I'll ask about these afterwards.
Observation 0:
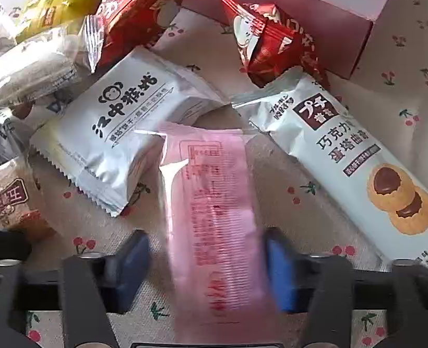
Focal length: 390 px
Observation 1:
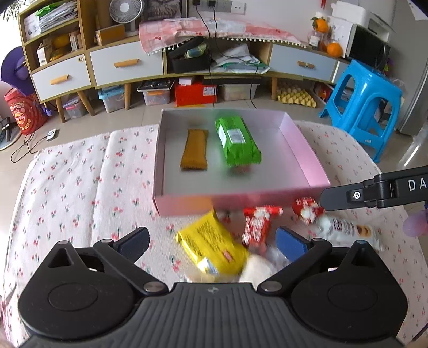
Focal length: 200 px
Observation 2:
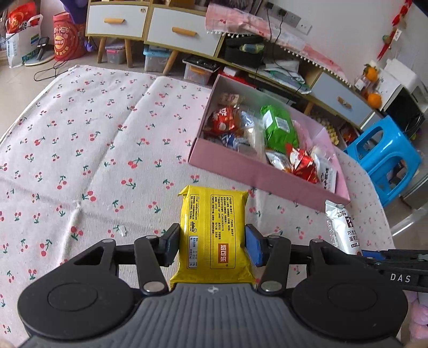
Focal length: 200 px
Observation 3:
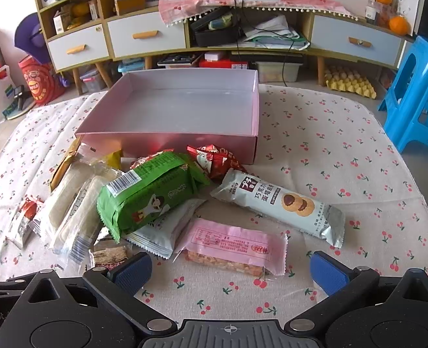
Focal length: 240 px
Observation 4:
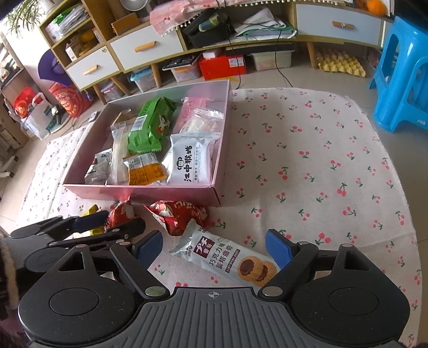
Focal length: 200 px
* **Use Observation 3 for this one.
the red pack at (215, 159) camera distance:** 259 mm
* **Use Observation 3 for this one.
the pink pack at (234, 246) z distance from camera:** 204 mm
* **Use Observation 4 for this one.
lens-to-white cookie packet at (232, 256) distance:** 170 mm
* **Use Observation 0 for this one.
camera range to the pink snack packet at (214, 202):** 131 mm
